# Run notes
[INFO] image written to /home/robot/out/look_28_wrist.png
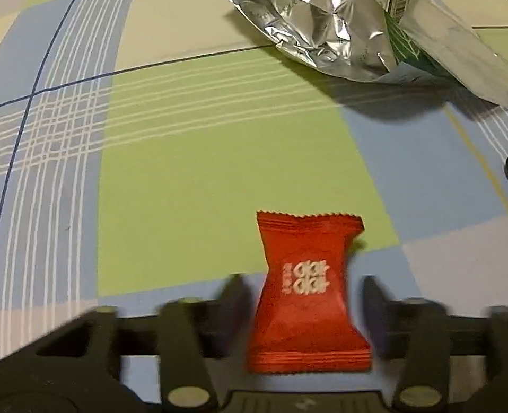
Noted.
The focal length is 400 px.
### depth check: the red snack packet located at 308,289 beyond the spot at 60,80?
No.

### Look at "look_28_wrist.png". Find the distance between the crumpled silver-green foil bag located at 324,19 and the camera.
22.5 cm.

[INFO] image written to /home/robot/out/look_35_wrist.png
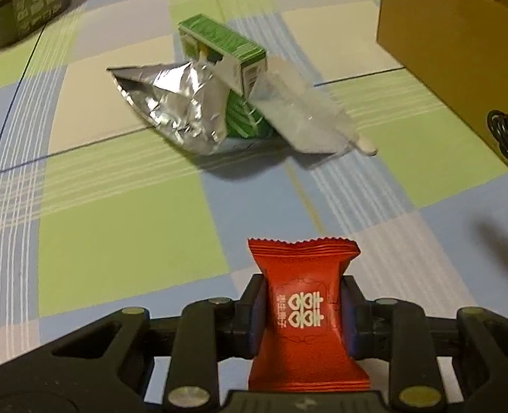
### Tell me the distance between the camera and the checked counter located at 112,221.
29.6 cm.

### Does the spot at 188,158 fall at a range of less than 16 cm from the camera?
No.

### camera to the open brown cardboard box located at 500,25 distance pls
23.9 cm.

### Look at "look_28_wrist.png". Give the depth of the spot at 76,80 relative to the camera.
26.7 cm.

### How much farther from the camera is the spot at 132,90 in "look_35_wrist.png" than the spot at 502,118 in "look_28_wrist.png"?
12.8 cm.

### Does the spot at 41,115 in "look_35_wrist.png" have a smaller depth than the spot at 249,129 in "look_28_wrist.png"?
No.

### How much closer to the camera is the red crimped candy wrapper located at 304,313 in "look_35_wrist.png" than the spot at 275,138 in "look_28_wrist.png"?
8.7 cm.

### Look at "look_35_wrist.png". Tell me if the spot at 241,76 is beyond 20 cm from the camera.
Yes.

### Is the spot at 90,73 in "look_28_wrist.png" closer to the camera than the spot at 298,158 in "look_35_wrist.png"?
Yes.

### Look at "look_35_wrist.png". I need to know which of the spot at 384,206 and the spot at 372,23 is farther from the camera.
The spot at 372,23.

